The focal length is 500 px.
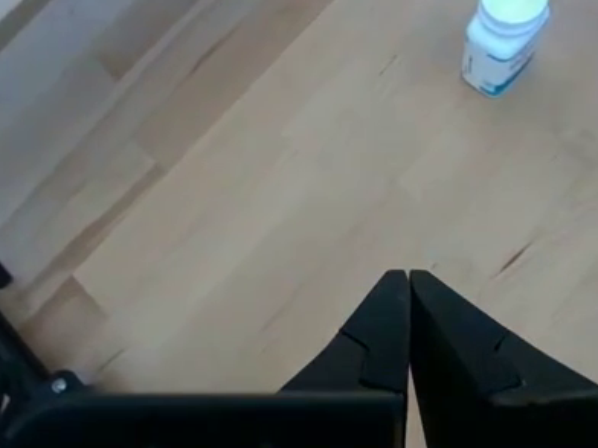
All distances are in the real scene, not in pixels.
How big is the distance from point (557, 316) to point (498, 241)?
6.2 cm

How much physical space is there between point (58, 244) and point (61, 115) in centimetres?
10.9

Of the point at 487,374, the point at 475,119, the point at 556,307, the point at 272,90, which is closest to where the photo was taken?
the point at 487,374

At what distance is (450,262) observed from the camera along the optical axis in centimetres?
33.3

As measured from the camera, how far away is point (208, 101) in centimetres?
40.1

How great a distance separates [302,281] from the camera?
35.6cm

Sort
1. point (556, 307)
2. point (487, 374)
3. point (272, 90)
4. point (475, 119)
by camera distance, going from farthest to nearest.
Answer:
point (272, 90)
point (475, 119)
point (556, 307)
point (487, 374)

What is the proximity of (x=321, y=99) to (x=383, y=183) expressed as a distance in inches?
3.28

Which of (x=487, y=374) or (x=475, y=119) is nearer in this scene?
(x=487, y=374)

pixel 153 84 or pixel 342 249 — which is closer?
pixel 342 249

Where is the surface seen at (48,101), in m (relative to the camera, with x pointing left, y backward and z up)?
(0.208, -0.436, 0.103)

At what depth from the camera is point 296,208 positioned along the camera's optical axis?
1.205 ft

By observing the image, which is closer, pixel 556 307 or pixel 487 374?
pixel 487 374

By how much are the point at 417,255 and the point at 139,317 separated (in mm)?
208

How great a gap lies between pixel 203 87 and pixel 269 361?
0.720ft

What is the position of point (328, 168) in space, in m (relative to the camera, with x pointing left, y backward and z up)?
(-0.023, -0.367, 0.041)

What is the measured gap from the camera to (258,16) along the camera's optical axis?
1.331 ft

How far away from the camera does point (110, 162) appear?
41.1cm

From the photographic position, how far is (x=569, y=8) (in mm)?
344

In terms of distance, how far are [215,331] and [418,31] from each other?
0.272 metres

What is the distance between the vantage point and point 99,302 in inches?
15.35

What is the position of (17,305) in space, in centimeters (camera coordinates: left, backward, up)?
(21.3, -40.5, -6.2)

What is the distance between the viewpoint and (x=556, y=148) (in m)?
0.329
